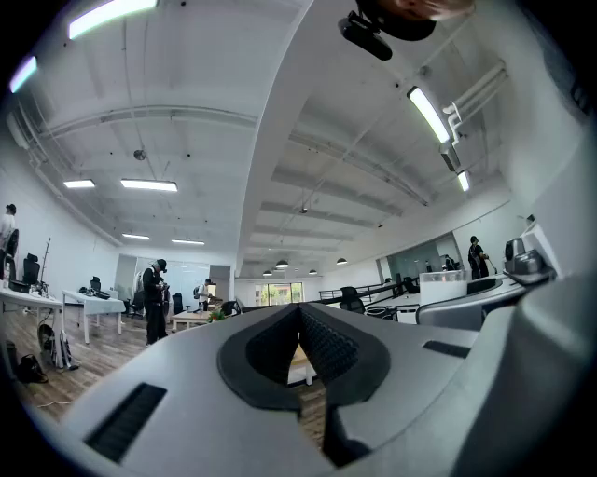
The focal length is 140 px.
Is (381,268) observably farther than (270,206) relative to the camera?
Yes

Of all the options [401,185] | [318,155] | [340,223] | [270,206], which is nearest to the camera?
[318,155]

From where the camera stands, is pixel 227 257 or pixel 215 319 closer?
pixel 215 319

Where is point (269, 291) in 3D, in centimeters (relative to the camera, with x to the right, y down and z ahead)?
(-143.3, 265.8, 660.0)

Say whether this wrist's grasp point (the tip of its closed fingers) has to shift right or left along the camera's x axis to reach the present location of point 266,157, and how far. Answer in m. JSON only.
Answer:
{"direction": "left", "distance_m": 0.261}

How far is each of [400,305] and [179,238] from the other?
7.684 m

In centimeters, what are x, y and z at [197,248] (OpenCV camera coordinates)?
(-440.5, 48.4, 538.7)

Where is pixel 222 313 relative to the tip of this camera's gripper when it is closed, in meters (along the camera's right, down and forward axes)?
(-0.681, 0.626, 0.966)

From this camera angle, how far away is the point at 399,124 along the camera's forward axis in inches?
71.85

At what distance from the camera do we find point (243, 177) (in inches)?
124.14

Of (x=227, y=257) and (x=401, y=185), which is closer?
(x=401, y=185)

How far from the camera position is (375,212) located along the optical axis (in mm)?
5444

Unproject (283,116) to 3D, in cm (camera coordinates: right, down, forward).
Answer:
(-9.6, -76.7, 73.3)

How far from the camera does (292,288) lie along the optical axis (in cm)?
695.3

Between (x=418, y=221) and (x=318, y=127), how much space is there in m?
5.987

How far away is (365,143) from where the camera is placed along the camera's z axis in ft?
7.444

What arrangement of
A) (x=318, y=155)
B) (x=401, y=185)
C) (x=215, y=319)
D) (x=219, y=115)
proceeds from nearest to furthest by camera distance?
(x=215, y=319), (x=219, y=115), (x=318, y=155), (x=401, y=185)

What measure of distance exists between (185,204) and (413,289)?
6774 millimetres

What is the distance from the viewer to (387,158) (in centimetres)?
258.0

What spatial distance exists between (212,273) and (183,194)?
3.605 meters

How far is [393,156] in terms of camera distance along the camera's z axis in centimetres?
250.9

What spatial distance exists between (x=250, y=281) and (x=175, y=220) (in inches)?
167.32

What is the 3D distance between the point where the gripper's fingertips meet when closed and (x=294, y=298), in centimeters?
731.2

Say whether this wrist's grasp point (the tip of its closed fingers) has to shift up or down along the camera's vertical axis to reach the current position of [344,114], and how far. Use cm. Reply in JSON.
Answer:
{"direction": "up", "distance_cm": 202.7}

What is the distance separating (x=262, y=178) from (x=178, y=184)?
3.378 metres

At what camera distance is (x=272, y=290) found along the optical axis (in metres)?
6.608

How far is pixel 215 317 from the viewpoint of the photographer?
3.338 ft
